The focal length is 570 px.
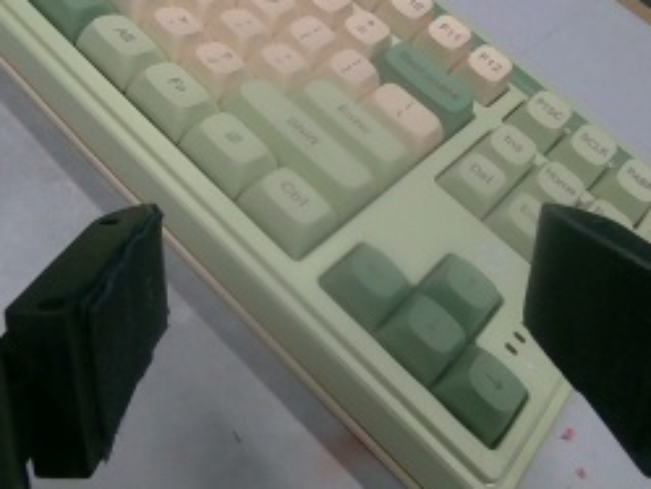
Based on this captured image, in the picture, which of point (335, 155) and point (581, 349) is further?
point (335, 155)

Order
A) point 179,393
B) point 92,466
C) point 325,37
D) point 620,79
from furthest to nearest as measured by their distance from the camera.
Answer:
point 620,79, point 325,37, point 179,393, point 92,466

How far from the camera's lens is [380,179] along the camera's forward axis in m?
0.166

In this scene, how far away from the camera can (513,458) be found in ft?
0.449

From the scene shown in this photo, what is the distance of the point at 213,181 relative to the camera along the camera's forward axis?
15.3 centimetres

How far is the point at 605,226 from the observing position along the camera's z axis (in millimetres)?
91

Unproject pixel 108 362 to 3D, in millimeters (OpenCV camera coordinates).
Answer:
(-28, 15, 73)

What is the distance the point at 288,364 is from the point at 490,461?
0.053 meters

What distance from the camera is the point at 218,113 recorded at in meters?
0.156

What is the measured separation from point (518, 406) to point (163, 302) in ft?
0.308

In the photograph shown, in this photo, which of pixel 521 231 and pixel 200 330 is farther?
pixel 521 231

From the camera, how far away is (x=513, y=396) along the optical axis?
0.138 m

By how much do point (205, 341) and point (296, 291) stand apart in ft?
0.094

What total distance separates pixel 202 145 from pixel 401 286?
0.064 metres

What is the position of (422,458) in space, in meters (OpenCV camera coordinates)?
(0.022, 0.050, 0.135)

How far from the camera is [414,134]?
0.178 m

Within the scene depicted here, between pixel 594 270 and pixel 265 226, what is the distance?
0.084 meters

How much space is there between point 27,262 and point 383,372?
0.094 metres

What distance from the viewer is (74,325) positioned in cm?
6.6

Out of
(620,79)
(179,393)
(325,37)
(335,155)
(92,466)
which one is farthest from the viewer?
(620,79)

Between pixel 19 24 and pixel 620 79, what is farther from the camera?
pixel 620 79

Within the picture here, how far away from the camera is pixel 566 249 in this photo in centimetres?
9.2

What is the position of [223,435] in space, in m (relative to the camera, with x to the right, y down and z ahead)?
(-0.025, 0.046, 0.137)
